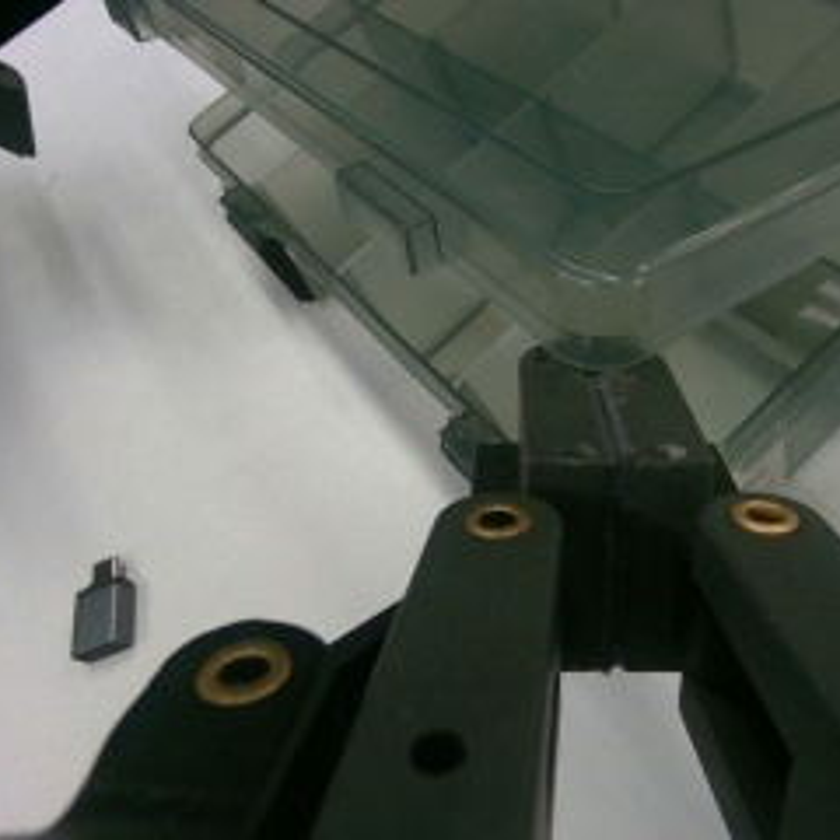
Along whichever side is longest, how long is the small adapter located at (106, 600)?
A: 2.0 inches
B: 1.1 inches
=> B
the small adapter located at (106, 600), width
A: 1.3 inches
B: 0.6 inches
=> B
